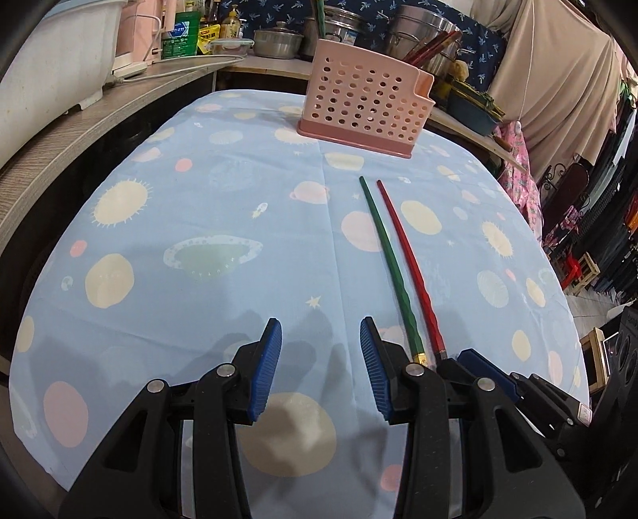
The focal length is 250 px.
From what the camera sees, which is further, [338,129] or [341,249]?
[338,129]

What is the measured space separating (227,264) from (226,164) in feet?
0.438

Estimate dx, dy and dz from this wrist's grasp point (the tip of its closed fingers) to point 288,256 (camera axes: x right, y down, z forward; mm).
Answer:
(-23, -37, 54)

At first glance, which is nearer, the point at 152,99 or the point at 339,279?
the point at 339,279

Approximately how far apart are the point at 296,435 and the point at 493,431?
0.103m

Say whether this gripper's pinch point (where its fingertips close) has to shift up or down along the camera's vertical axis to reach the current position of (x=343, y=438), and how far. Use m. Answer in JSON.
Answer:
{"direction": "down", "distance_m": 0.069}

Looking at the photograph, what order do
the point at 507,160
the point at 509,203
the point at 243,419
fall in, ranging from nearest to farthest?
the point at 243,419 → the point at 509,203 → the point at 507,160

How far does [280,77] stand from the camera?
0.532 meters

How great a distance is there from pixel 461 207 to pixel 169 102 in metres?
0.574

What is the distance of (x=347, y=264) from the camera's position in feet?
0.631

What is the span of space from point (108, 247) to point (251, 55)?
36.41 inches

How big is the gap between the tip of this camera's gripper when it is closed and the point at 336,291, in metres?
0.048

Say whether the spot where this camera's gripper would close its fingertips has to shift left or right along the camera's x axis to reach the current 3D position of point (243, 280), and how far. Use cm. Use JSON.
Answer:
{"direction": "left", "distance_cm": 5.2}

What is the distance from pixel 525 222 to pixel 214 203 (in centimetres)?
53.3

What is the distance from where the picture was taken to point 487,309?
7.76 inches

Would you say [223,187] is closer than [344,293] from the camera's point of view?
No

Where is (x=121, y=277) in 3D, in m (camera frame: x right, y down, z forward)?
(-0.146, 0.014, 0.137)

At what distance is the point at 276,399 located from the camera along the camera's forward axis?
12.1 cm

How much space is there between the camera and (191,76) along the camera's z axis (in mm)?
309

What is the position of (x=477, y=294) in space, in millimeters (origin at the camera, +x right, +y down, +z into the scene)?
(157, 35, 207)

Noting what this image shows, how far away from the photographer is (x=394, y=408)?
65mm

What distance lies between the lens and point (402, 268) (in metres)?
0.203

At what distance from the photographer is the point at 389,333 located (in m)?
0.162

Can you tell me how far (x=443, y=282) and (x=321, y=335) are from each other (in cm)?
12.6

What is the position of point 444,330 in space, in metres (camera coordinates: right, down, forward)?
(0.099, 0.058, 0.173)

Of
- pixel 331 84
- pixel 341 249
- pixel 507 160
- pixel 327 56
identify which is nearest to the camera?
pixel 341 249

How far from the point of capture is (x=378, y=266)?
198 mm
